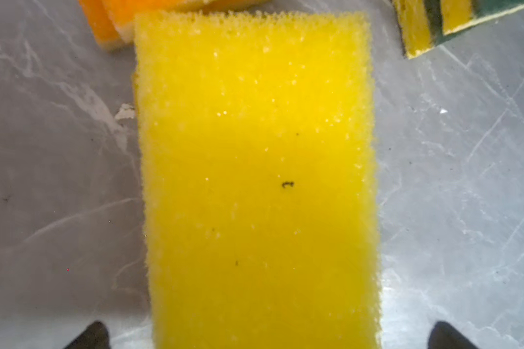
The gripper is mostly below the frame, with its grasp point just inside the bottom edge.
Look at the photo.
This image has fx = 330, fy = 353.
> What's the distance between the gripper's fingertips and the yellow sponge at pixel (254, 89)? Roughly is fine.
7 cm.
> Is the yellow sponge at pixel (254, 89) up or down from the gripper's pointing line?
Up.
